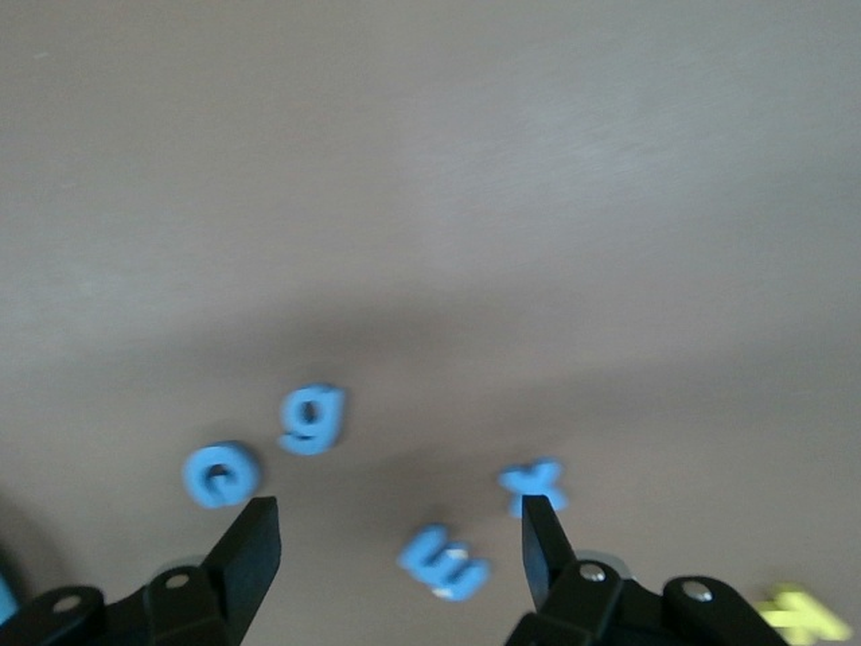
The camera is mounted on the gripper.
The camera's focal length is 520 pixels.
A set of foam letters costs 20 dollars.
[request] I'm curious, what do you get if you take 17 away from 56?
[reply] 39
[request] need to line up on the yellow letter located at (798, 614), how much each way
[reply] 18.4 cm right, 8.6 cm down
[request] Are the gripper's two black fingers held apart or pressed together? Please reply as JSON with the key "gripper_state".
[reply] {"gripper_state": "apart"}
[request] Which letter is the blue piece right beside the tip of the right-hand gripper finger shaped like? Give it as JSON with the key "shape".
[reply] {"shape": "x"}
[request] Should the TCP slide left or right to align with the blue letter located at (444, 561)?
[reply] right
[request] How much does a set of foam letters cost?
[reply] 20 dollars
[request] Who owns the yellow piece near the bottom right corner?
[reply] Can't tell from the photo.
